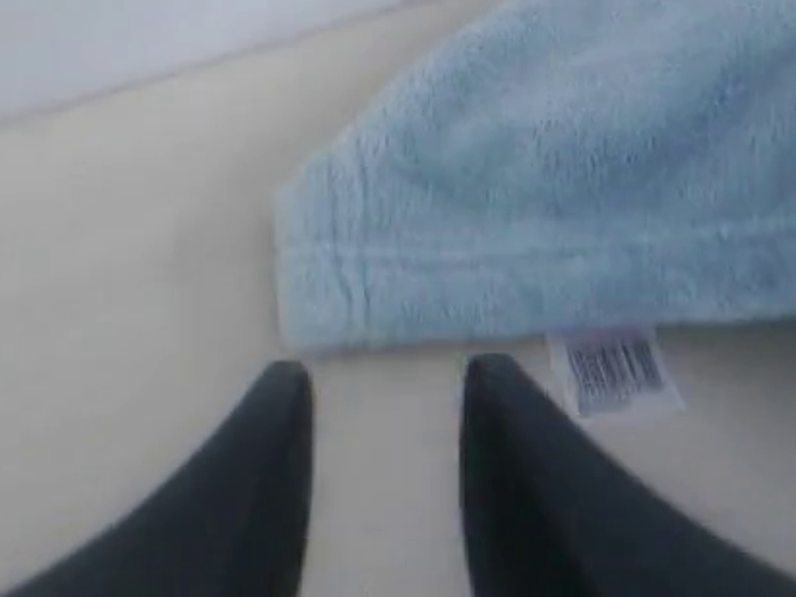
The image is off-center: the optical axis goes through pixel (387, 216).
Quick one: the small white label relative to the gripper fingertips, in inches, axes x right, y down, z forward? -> (2.1, 0.3, 4.6)
